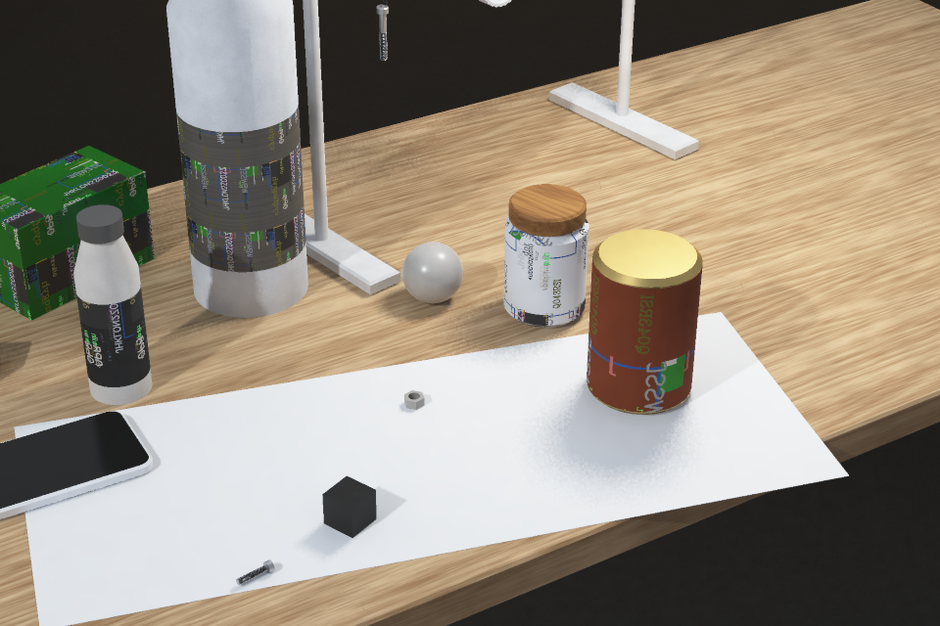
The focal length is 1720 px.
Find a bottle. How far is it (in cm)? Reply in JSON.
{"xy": [111, 309], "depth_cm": 115.6}
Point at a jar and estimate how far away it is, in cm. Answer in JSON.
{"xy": [545, 255], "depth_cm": 124.3}
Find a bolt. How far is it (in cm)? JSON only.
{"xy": [382, 13], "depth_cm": 130.9}
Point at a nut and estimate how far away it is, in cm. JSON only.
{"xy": [414, 399], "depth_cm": 119.2}
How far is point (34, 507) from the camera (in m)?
1.10
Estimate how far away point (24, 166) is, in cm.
292.3
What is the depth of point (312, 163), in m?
1.33
